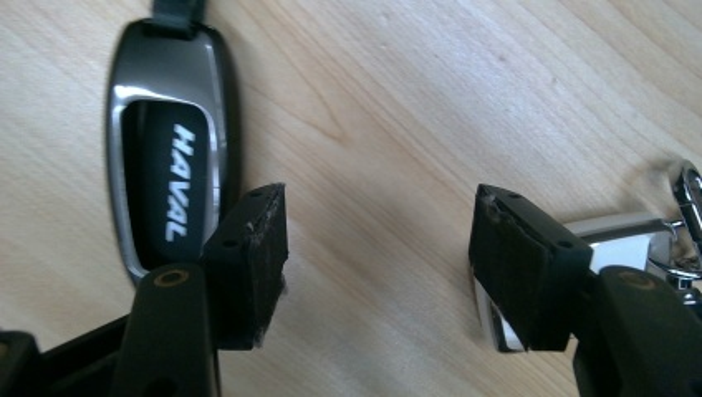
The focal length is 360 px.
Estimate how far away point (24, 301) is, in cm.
13.0
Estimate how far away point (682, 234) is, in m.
0.128
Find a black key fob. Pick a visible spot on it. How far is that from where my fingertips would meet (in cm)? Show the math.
Where the fingertips would meet: pixel (378, 226), depth ≈ 11.2 cm
Black key fob: pixel (174, 167), depth ≈ 11.3 cm
Forward = object depth − fingertip depth = 11.3 − 11.2 = 0.1 cm
Right of the fingertips ≈ -6.4 cm
Down from the fingertips ≈ -1.8 cm
Distance = √(forward² + right² + down²) = √(0.1² + (-6.4)² + (-1.8)²) = 6.6 cm
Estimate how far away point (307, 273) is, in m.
0.132
